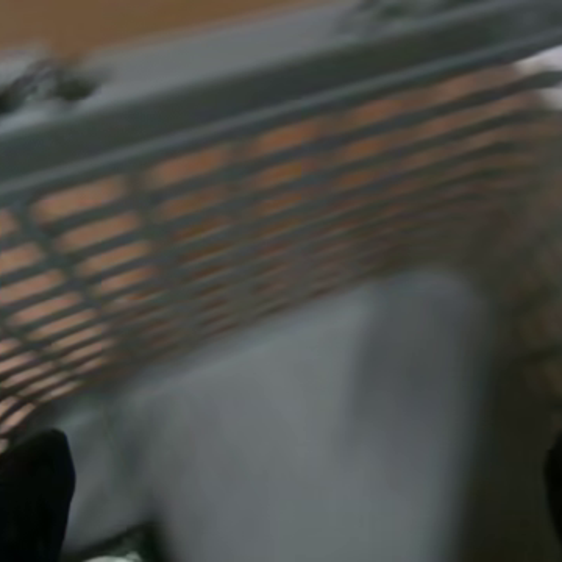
side offset from the gripper to the grey plastic lattice basket at pixel x=46, y=242: 9.0 centimeters to the left
wrist cam up-down from the gripper axis to the grey plastic lattice basket at pixel x=46, y=242: 0.7 centimeters up
